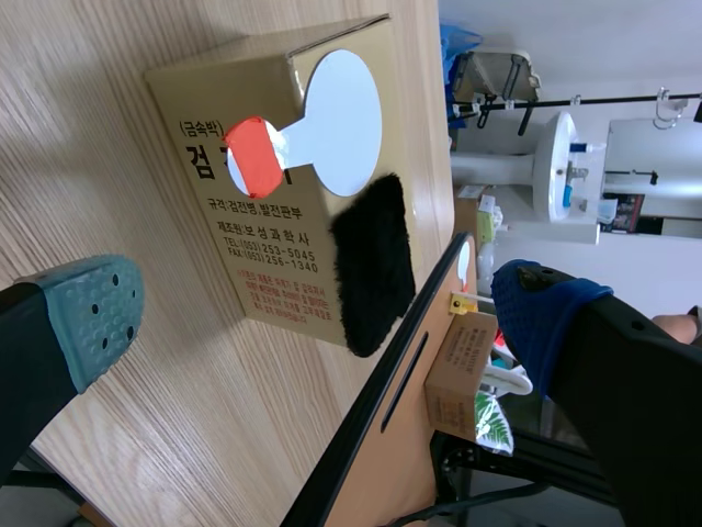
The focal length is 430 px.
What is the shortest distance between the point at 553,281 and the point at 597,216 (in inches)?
96.40

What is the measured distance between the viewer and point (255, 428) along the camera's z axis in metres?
0.35

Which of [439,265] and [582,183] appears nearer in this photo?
[439,265]

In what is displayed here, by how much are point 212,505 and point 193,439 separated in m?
0.06

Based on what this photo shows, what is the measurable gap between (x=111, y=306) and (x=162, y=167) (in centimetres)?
17.6

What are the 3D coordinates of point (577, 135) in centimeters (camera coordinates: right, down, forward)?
(117.8, -67.0, 227.3)

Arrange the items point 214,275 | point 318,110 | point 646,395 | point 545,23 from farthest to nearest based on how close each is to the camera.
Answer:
point 545,23
point 214,275
point 318,110
point 646,395

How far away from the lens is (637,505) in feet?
0.23

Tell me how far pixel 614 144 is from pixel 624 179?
0.20m

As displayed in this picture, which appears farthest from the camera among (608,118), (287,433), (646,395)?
(608,118)

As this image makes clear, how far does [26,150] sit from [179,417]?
0.18 metres

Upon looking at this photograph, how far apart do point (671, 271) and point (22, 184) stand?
2.51 m

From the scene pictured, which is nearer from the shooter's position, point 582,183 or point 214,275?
point 214,275

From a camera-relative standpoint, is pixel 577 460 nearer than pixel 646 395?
No

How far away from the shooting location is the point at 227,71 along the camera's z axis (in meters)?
0.20

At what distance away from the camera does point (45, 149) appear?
0.19 metres

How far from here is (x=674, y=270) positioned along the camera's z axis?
2052mm

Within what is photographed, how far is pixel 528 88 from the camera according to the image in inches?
80.14

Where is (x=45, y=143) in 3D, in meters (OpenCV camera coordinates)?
(-0.143, -0.054, 0.193)

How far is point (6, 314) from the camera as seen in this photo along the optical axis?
69mm

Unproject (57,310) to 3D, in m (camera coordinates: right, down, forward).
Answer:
(-0.055, 0.009, 0.078)

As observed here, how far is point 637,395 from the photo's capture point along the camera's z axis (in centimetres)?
7.0

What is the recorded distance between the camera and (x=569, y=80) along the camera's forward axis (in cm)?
219.9
